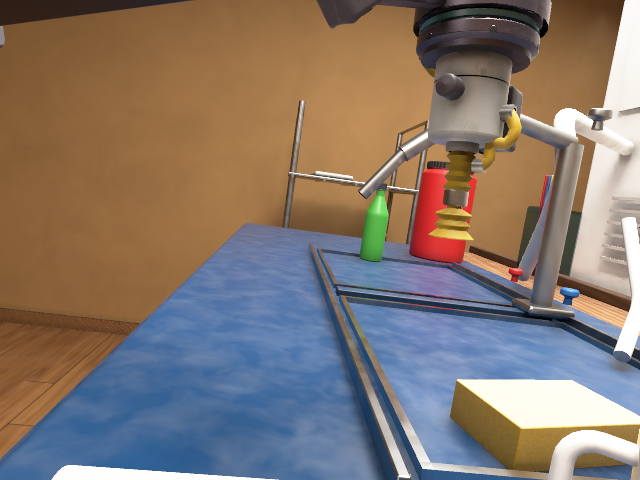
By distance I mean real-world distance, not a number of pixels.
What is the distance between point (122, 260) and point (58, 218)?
17.75 inches

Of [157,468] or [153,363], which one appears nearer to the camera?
[157,468]

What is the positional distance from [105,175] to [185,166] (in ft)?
1.580

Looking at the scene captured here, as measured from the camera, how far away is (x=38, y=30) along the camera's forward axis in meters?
2.687

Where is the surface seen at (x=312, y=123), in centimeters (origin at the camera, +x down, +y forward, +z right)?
(-71.9, 286.3, -4.6)

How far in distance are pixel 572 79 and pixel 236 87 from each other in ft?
6.944

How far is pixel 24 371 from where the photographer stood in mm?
2262

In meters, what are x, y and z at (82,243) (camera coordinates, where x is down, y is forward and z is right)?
(0.022, 2.850, -1.460)

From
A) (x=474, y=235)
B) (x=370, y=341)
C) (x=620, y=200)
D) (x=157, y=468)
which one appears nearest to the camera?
(x=157, y=468)

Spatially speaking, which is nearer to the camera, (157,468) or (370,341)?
(157,468)

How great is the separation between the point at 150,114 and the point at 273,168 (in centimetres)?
79.9

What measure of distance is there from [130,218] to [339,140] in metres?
1.377

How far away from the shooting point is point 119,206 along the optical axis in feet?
9.316

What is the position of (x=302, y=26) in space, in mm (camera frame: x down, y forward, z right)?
(-1285, 2789, -105)

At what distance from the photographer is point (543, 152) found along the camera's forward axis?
2990 mm

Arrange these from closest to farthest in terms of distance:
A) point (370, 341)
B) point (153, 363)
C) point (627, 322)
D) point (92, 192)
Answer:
point (153, 363) < point (370, 341) < point (627, 322) < point (92, 192)

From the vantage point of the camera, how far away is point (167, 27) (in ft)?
8.974

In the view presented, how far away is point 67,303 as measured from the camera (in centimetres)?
288.8

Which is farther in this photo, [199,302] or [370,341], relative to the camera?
[199,302]

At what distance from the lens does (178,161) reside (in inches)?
111.51

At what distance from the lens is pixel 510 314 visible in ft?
2.752

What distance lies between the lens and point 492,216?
3.017 m

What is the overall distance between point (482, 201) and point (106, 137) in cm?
237.2
